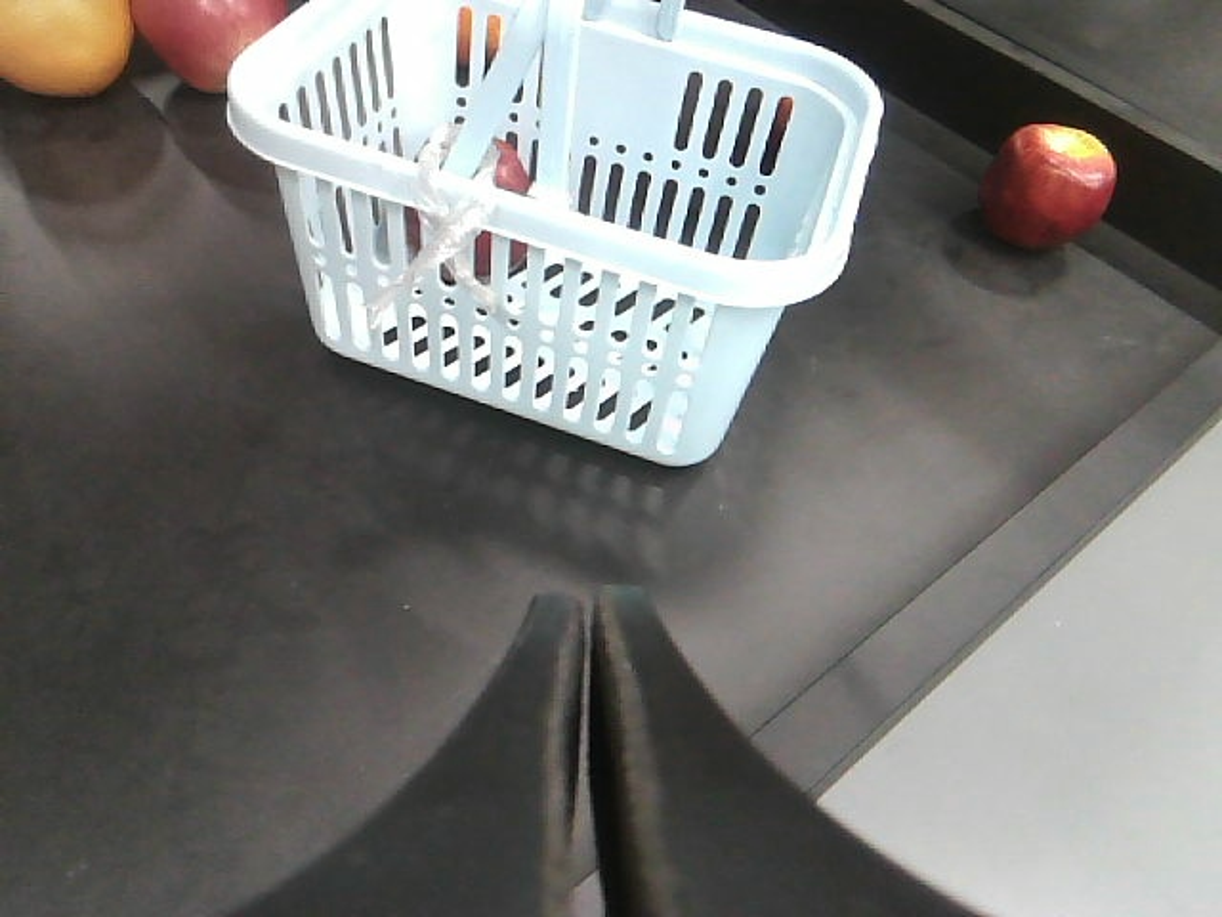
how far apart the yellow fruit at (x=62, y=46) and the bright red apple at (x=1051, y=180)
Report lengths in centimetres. ~60.7 cm
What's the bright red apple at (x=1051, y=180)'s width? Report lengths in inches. ~3.0 in
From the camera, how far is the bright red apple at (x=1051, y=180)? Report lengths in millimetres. ~589 mm
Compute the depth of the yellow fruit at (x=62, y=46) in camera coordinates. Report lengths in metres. ~0.572 m
